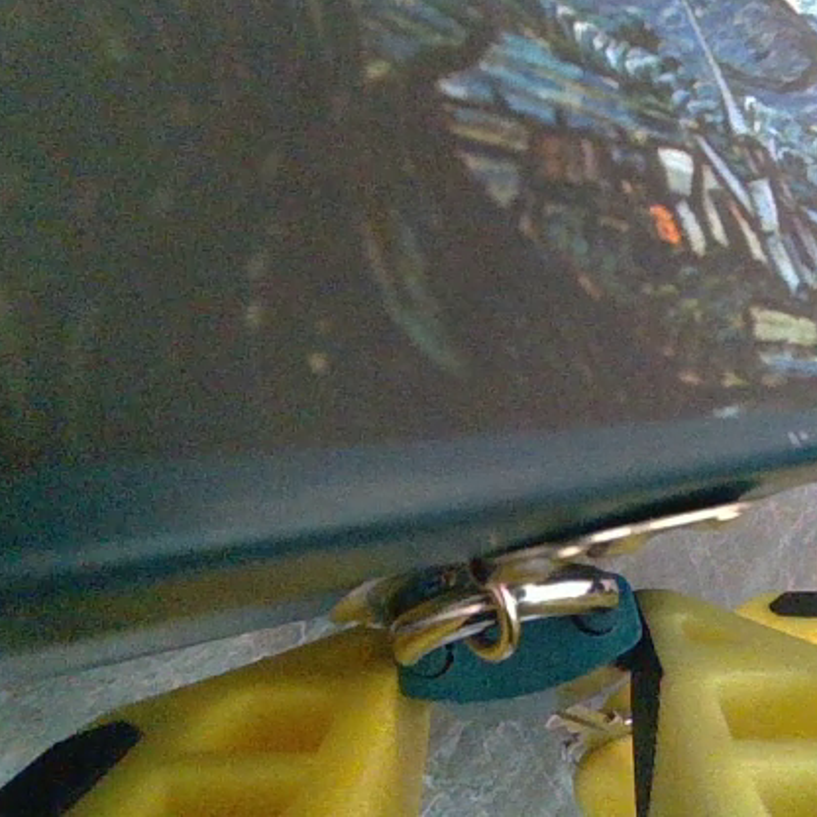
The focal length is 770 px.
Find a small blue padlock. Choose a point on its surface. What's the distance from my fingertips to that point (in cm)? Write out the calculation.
Where the fingertips would meet: pixel (524, 633), depth: about 9.4 cm
Small blue padlock: pixel (560, 649), depth: about 7.5 cm
Forward = object depth - fingertip depth = 7.5 - 9.4 = -1.9 cm
Right of the fingertips: about 0.3 cm
Down from the fingertips: about -0.5 cm
Distance = sqrt(forward^2 + right^2 + down^2) = sqrt((-1.9)^2 + 0.3^2 + (-0.5)^2) = 2.0 cm
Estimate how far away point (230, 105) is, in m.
0.046
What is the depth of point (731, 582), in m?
0.232
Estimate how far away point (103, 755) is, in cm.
6.0
